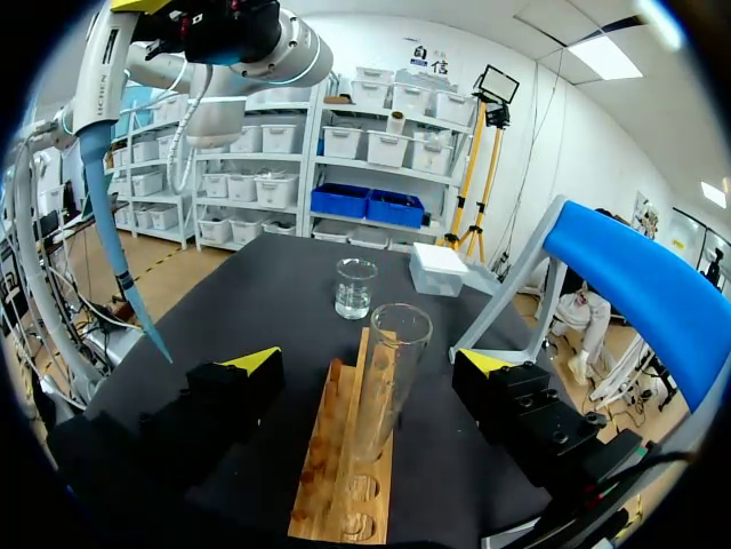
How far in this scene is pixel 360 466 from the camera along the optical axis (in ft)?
0.387

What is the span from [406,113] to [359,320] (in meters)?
1.606

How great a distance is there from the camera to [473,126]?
56.04 inches

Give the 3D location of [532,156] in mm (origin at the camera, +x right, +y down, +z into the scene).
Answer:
(1701, -1164, 1904)

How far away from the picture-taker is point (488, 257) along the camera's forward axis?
2.412 m

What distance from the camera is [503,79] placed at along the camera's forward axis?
3.424 ft

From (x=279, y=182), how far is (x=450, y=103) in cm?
137.9

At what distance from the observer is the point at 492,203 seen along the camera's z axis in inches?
85.10

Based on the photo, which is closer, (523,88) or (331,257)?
(331,257)

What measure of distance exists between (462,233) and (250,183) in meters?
2.002

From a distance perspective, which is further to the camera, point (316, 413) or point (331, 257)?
point (331, 257)

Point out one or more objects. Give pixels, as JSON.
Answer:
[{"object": "test tube", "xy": [387, 379]}]

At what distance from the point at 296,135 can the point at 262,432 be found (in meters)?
1.963

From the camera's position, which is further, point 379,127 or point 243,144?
point 379,127

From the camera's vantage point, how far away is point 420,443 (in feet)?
0.680

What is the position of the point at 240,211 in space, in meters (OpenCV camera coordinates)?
(-1.295, -0.562, 2.112)

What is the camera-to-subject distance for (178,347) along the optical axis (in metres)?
0.252

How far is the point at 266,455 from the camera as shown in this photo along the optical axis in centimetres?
16.7
